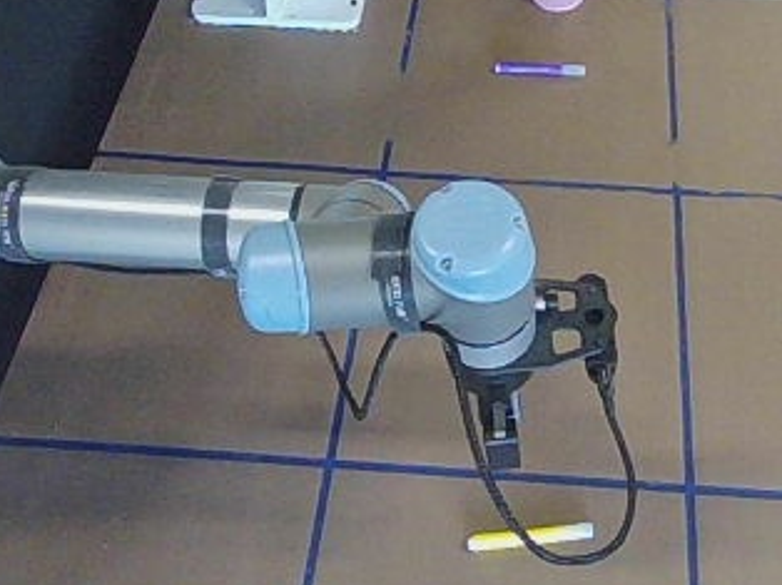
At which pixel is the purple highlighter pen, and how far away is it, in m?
(504, 68), 1.357 m
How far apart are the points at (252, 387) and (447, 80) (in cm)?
52.7
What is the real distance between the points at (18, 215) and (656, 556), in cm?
69.4
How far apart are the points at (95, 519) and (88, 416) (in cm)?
12.2
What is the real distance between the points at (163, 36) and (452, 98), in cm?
45.9
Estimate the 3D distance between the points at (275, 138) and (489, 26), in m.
0.37
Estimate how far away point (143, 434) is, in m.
1.04
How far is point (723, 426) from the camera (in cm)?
104.8
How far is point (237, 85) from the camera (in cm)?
134.8
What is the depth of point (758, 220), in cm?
121.2
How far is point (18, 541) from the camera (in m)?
0.98
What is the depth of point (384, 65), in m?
1.37
